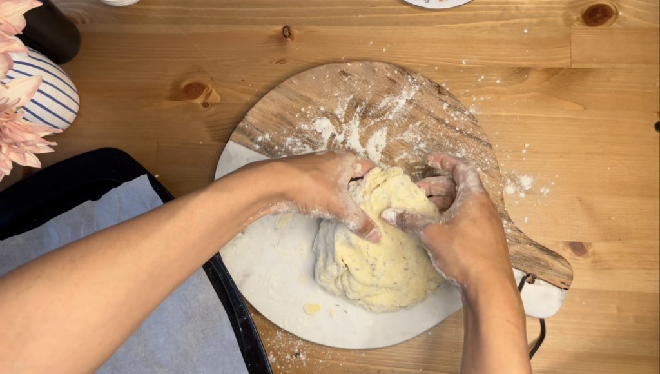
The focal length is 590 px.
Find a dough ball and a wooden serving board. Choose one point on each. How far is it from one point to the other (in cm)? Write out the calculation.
Dough ball: at (380, 261), depth ≈ 58.3 cm
Wooden serving board: at (388, 135), depth ≈ 62.6 cm
Gap in the image plane ≈ 12.9 cm
Depth gap = 62.6 - 58.3 = 4.3 cm
Straight-line distance = √(gap in the image plane² + depth gap²) = √(12.9² + 4.3²) = 13.6 cm
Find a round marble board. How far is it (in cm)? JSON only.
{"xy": [389, 140], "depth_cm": 62.5}
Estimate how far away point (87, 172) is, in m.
0.636
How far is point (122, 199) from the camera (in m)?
0.621
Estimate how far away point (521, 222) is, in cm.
63.3
